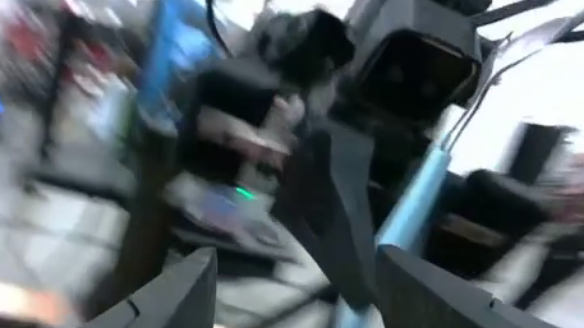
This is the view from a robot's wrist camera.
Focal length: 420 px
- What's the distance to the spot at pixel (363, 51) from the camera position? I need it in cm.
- 21.1 cm
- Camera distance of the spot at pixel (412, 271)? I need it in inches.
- 3.5 in
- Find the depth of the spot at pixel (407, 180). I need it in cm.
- 20.6 cm
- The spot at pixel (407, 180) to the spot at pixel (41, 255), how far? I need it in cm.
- 276.3 cm
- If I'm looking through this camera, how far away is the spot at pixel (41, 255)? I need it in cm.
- 239.2 cm
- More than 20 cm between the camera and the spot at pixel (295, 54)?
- yep
